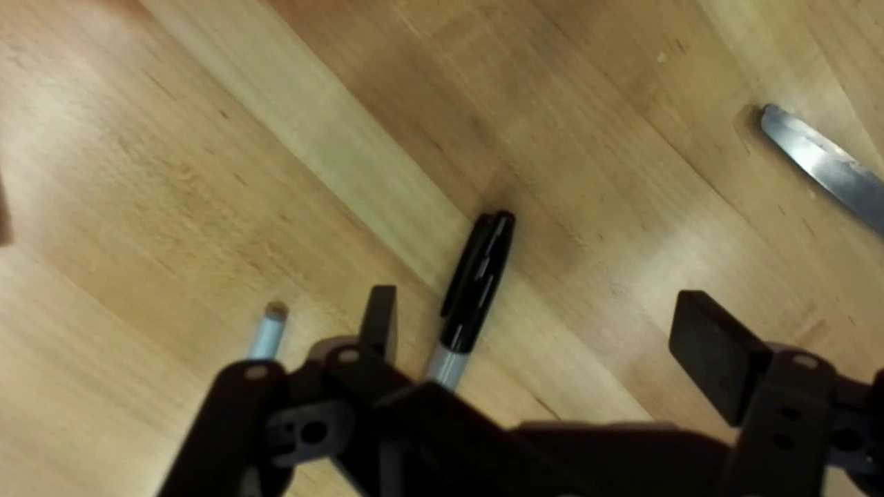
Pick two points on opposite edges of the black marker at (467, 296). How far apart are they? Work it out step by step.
Actual span ≈ 1.6 cm
Opposite edges: (448, 289), (490, 305)
Apparent span = √((490 - 448)² + (305 - 289)²) = 45 px
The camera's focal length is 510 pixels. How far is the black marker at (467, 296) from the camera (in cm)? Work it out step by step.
Distance = focal length · actual span / apparent span = 510 · 1.6 / 45 = 18.1 cm
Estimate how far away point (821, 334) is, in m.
0.210
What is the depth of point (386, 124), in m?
0.164
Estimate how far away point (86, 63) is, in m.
0.147
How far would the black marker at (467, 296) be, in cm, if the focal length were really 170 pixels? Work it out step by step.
Distance = focal length · actual span / apparent span = 170 · 1.6 / 45 = 6.0 cm
